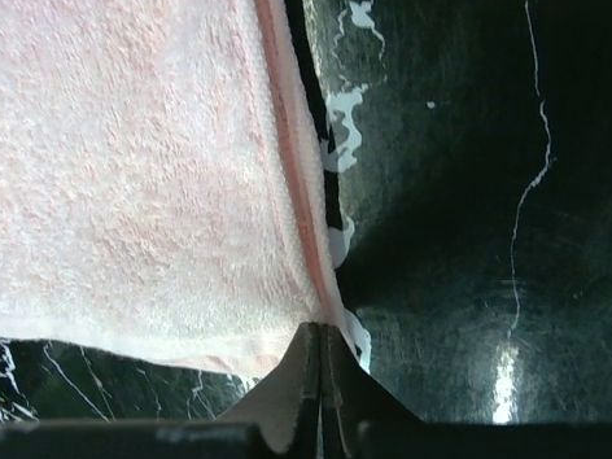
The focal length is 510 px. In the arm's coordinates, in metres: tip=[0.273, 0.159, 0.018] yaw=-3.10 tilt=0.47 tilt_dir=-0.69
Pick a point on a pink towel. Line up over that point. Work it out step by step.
Pink towel: at (114, 175)
Going straight down, the gripper lands at: (327, 323)
Offset right in the picture ≈ -0.063 m
Offset up in the picture ≈ 0.042 m
Picture right, in the arm's axes = (cos(yaw), sin(yaw)) = (cos(-3.10), sin(-3.10)) = (-0.999, -0.042)
Picture up, in the arm's axes = (-sin(yaw), cos(yaw)) = (0.042, -0.999)
Move = offset right * picture right + offset up * picture up = -0.063 * (-0.999, -0.042) + 0.042 * (0.042, -0.999) = (0.065, -0.039) m
Target = tip + move = (0.273, 0.159) + (0.065, -0.039) = (0.338, 0.120) m
Distance to move = sqrt(0.065^2 + (-0.039)^2) = 0.076 m
Lined up already (within 0.02 m)? 0.076 >= 0.02, so no
